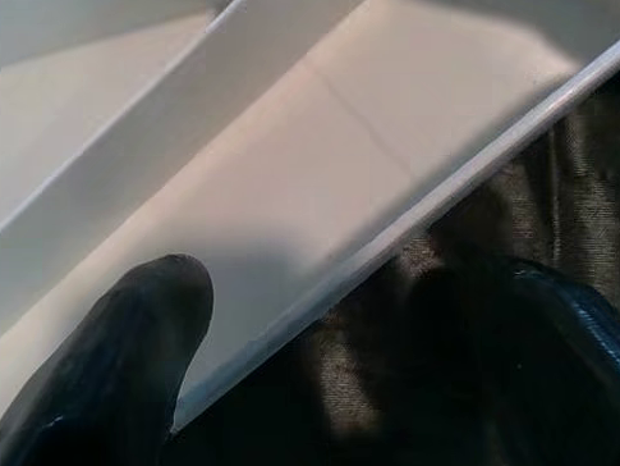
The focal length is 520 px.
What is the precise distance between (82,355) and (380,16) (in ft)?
0.393

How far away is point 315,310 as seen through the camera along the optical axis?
97mm

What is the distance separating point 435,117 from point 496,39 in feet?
0.081

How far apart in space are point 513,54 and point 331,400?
0.093 m

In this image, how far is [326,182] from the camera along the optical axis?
0.135m

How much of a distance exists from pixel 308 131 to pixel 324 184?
0.018 metres

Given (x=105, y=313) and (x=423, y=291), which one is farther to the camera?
(x=423, y=291)

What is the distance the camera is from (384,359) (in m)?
0.121

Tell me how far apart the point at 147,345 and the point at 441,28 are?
11.0 centimetres

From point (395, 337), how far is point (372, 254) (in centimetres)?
3.6

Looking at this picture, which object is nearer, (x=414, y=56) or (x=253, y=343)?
(x=253, y=343)

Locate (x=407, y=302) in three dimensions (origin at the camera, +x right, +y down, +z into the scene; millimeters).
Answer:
(23, 16, 125)

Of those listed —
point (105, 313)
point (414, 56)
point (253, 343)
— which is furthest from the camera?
point (414, 56)

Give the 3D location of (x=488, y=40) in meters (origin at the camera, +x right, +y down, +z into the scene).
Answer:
(0.045, -0.048, 0.129)

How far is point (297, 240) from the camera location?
0.432 feet

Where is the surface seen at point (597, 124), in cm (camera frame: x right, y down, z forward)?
(6.0, -2.3, 11.0)

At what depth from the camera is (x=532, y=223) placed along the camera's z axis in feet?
0.359

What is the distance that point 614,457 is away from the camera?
0.206 ft

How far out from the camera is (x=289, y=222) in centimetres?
13.5

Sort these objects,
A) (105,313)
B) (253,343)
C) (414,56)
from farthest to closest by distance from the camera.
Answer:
(414,56) → (253,343) → (105,313)

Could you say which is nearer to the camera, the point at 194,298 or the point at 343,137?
the point at 194,298

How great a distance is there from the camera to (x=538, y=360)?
0.249 ft

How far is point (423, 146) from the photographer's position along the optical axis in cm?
12.7
